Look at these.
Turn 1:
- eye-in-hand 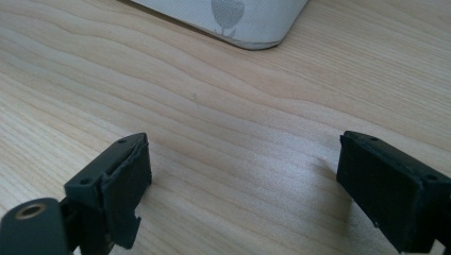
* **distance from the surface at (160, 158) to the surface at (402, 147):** 11.4 centimetres
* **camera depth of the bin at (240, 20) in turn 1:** 12.2 centimetres
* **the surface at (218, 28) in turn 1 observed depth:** 13.0 centimetres
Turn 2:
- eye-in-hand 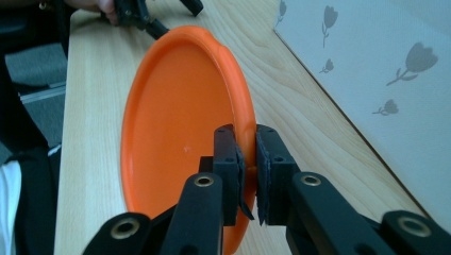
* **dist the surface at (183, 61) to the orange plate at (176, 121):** 4.7 centimetres
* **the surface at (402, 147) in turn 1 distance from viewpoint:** 10.9 centimetres
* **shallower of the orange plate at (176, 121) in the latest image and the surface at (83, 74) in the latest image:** The orange plate at (176, 121) in the latest image
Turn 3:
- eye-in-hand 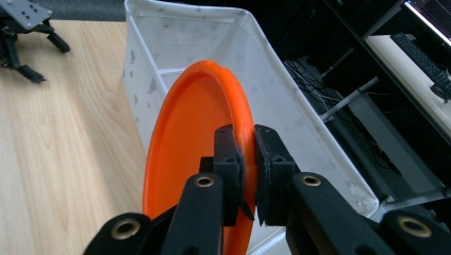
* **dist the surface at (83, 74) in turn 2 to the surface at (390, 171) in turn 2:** 35.4 centimetres
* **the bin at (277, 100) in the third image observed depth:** 51.4 centimetres
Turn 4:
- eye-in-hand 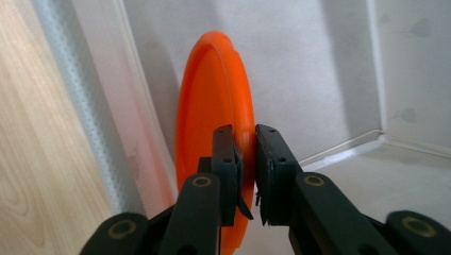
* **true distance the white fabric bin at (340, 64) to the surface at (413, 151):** 13.1 centimetres
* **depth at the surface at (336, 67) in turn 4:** 27.3 centimetres
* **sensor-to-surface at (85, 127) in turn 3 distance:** 43.6 centimetres
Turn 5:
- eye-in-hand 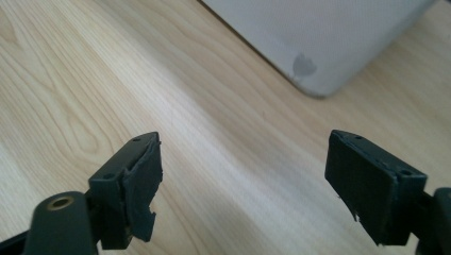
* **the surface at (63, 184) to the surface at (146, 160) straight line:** 8.5 centimetres
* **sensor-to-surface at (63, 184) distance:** 13.0 centimetres
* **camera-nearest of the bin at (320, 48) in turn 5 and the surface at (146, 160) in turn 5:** The surface at (146, 160) in turn 5
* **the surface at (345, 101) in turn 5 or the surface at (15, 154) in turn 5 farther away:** The surface at (345, 101) in turn 5
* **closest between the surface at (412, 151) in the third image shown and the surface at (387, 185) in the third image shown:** The surface at (412, 151) in the third image shown
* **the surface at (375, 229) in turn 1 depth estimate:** 9.2 centimetres
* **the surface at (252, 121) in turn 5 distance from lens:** 17.2 centimetres
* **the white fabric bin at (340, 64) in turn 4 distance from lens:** 27.3 centimetres
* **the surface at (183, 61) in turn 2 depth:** 17.7 centimetres
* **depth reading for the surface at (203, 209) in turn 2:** 5.8 centimetres
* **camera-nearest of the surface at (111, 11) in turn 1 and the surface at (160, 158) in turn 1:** The surface at (160, 158) in turn 1
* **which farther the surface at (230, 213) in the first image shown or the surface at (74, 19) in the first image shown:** The surface at (74, 19) in the first image shown
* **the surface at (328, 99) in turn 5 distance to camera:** 19.7 centimetres
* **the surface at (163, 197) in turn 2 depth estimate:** 18.0 centimetres
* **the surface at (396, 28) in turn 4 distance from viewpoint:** 25.3 centimetres
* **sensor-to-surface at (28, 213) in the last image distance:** 12.1 centimetres
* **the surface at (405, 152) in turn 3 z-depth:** 146.4 centimetres
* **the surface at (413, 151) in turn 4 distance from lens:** 26.6 centimetres
